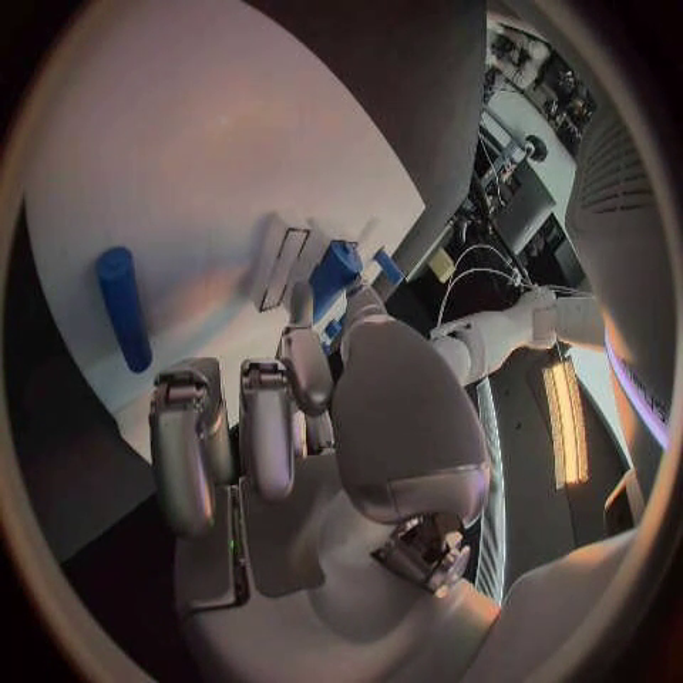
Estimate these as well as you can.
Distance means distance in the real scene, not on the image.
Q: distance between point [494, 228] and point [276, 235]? about 822 millimeters
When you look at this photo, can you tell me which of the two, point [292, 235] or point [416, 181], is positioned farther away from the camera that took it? point [416, 181]
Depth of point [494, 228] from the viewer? about 538 millimeters
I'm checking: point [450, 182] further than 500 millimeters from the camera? no
